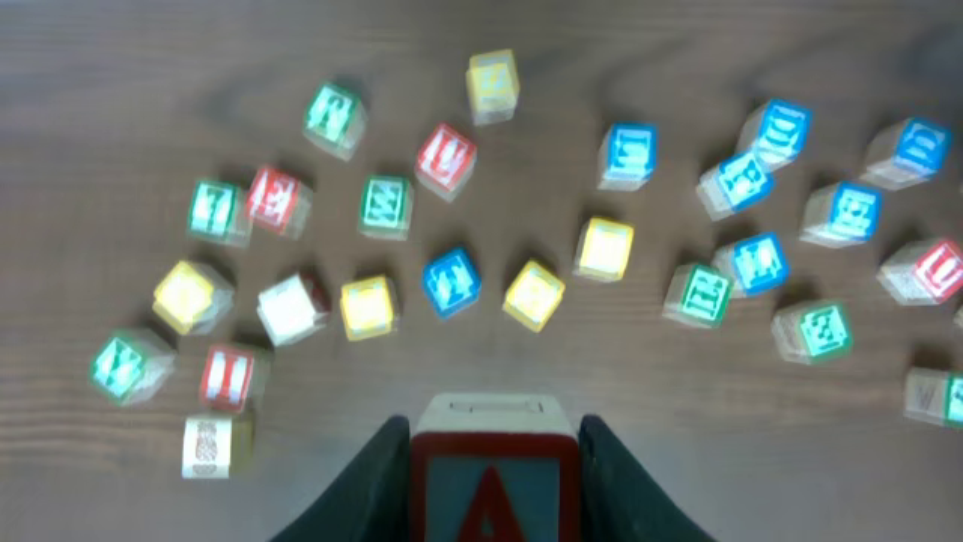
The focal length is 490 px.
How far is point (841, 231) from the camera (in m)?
0.326
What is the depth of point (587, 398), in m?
0.346
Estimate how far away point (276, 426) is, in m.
0.343
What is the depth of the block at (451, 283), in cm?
32.7
